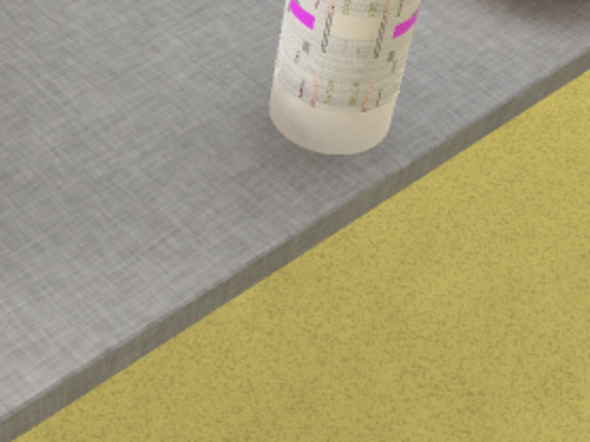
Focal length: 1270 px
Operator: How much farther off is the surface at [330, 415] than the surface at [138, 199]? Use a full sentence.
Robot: Along the optical axis, the surface at [330, 415] is offset behind the surface at [138, 199] by 37.6 in.
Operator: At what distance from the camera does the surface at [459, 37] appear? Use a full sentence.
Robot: The image puts the surface at [459, 37] at a depth of 40.8 in.
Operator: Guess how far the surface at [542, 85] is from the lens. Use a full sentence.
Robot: From where the picture was taken, the surface at [542, 85] is about 40.2 in away.
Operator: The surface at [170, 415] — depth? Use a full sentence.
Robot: Looking through the camera, the surface at [170, 415] is about 69.8 in away.
